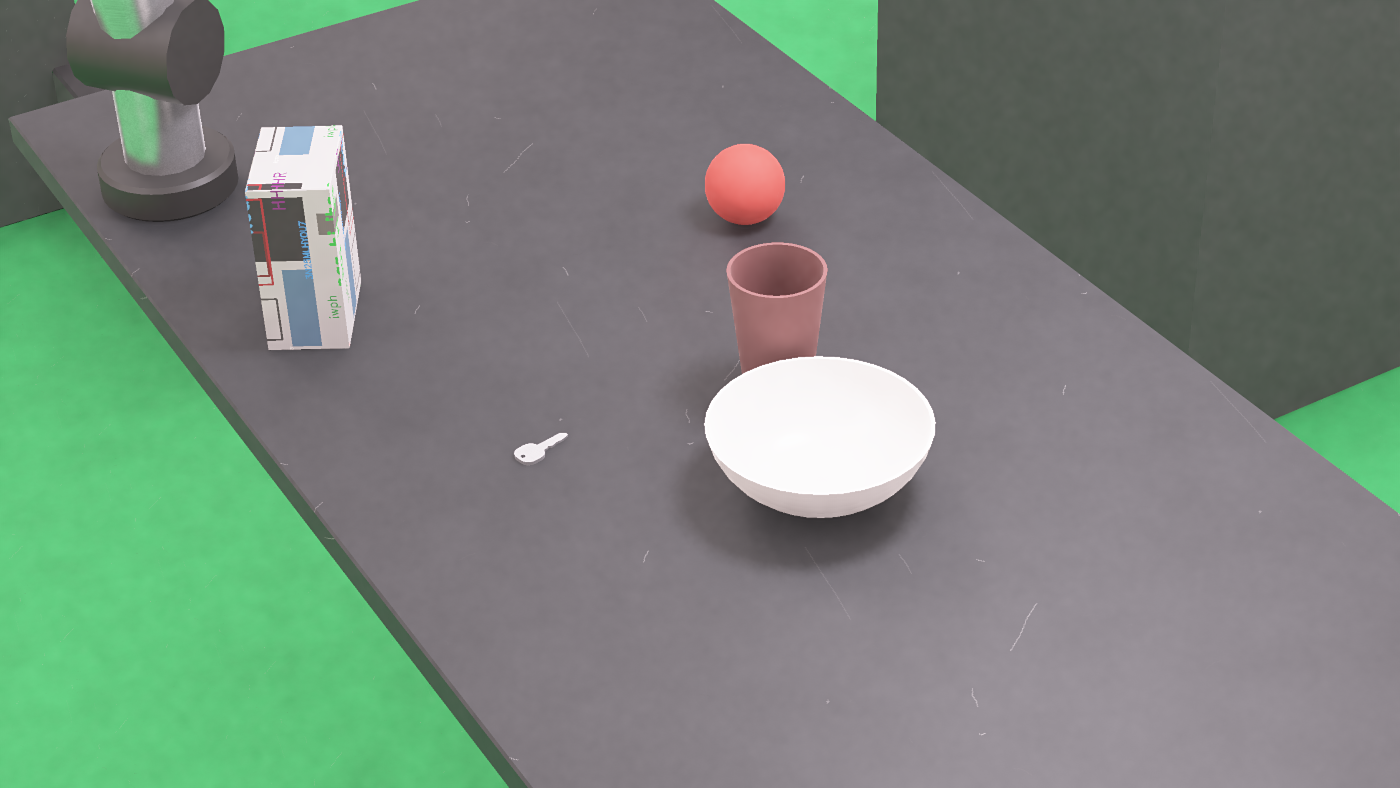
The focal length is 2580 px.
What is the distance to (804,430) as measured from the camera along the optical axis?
2.02 m

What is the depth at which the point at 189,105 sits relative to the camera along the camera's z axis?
228.8cm

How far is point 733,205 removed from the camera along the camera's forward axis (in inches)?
88.26

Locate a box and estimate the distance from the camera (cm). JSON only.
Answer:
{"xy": [304, 237], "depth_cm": 207.6}

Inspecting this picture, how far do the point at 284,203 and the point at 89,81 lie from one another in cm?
31.8

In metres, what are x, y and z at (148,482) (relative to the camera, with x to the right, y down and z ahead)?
(-0.681, 0.109, 3.187)

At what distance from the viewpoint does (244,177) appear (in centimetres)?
236.7

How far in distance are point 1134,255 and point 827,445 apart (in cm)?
119.0

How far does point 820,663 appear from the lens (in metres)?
1.81

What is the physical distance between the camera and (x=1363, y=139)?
304.2 centimetres

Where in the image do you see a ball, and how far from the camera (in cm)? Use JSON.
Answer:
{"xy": [744, 184], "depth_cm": 223.3}

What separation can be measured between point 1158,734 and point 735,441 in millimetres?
419

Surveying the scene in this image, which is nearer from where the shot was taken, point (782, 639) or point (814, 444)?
point (782, 639)

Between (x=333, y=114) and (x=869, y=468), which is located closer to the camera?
(x=869, y=468)

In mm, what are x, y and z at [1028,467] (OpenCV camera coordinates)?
(253, 57, 1990)

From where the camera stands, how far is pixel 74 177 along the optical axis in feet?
7.79

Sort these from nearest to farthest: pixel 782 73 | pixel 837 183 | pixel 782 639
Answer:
pixel 782 639, pixel 837 183, pixel 782 73

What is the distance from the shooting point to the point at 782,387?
2.02m

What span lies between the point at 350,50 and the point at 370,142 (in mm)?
184
